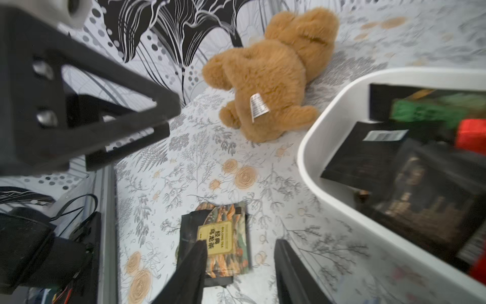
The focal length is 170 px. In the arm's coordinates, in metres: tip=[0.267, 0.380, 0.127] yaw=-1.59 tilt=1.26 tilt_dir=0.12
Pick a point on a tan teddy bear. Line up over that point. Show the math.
Tan teddy bear: at (270, 69)
Spot straight below the gripper: (285, 284)
Error right in the picture ≈ 0.040 m, ignoring height (the point only appears left of the landing spot because of the viewpoint)
Error up in the picture ≈ 0.187 m
Picture right, in the arm's axes = (cos(yaw), sin(yaw)) = (cos(-1.59), sin(-1.59)) = (-0.019, -1.000)
Picture up, in the arm's axes = (-sin(yaw), cos(yaw)) = (1.000, -0.019)
Move = error right · picture right + error up · picture up = 0.040 · (-0.019, -1.000) + 0.187 · (1.000, -0.019) = (0.186, -0.044) m
New position = tip + move = (0.267, 0.380) + (0.186, -0.044) = (0.453, 0.336) m
Length of the move = √(0.186² + (-0.044)²) = 0.191 m
Lined up before the move (within 0.02 m)? 0.191 ≥ 0.02, so no
